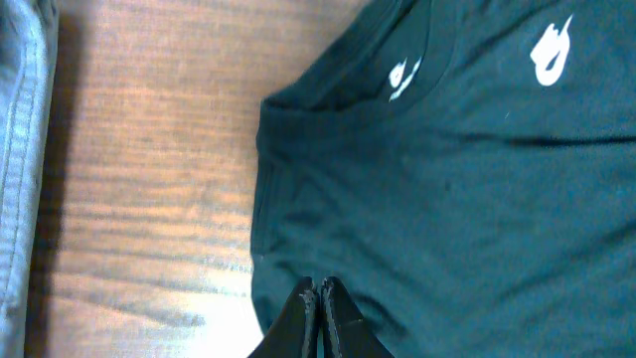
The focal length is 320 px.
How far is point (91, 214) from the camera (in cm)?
18.6
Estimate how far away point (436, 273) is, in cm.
19.7
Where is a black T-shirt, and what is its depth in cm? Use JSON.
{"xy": [447, 138], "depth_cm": 20.3}
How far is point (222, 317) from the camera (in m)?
0.187
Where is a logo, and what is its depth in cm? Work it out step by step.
Location: (551, 51)
Opposite edges: (537, 43), (568, 52)
Size in the image = √((568 - 537)² + (52 - 43)²) = 32 px
Real size ≈ 2.1 cm
Distance = focal length × real size / size in the image = 320 × 2.1 / 32 = 21.0 cm
